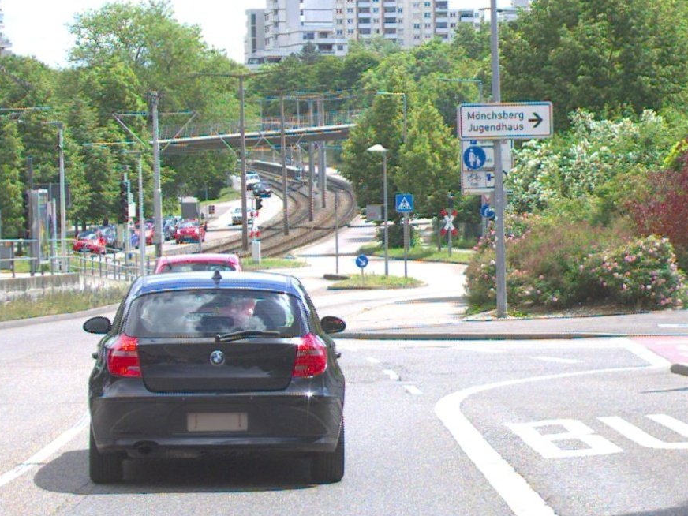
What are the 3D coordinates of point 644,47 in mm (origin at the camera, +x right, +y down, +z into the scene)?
(7957, -5538, 71702)

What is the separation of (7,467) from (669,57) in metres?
53.7

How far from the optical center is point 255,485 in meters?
17.8

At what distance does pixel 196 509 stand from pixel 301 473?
8.78 ft

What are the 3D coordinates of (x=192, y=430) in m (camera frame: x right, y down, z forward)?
(-0.93, 1.05, 16.61)

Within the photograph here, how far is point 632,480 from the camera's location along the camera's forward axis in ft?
58.1

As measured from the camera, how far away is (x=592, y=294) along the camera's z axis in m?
46.7

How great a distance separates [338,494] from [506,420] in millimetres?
6879

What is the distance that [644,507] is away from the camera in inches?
638

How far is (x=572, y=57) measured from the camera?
74.1 meters

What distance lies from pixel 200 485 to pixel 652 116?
169ft

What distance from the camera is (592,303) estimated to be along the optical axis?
46213mm

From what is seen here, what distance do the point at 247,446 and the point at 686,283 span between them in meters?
29.1

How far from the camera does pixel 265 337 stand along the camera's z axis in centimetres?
1709

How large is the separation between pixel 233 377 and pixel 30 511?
1.72 m

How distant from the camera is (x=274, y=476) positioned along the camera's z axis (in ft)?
61.1

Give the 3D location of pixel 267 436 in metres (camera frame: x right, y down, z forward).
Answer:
(-0.48, 1.12, 17.02)

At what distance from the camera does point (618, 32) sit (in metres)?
71.6
